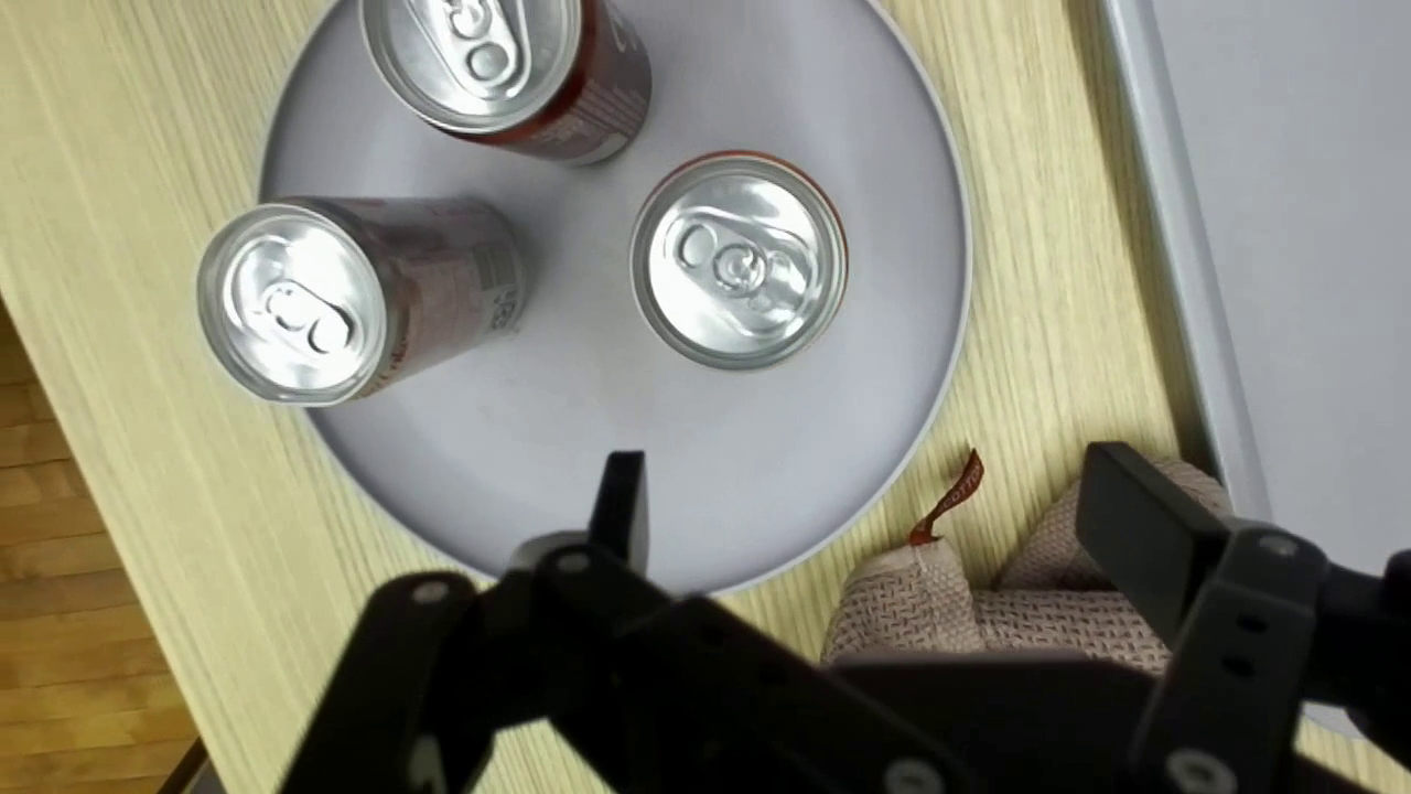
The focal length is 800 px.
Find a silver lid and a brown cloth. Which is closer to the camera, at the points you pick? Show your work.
Silver lid: pixel (736, 235), depth ≈ 19.9 cm
Brown cloth: pixel (913, 608), depth ≈ 30.8 cm
Comparison: 19.9 < 30.8
Answer: silver lid
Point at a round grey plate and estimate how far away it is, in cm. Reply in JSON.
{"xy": [472, 448], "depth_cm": 32.8}
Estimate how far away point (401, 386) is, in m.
0.323
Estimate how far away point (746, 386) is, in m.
0.313
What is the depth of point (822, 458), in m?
0.314
